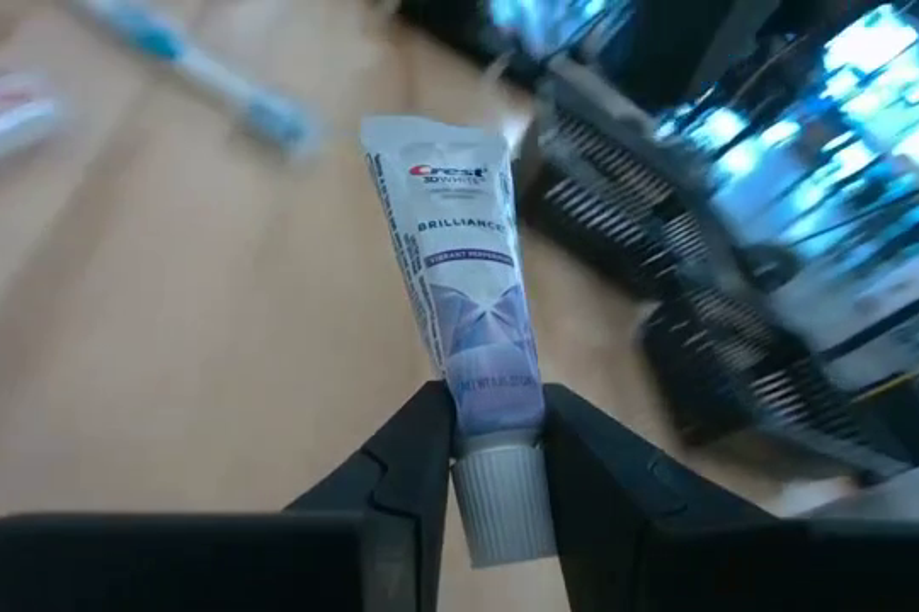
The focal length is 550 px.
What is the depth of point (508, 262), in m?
0.11
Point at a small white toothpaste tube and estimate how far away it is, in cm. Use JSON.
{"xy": [439, 164], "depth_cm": 12.1}
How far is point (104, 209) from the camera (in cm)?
19.0
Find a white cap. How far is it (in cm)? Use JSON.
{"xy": [499, 475], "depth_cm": 9.1}
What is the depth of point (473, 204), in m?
0.12
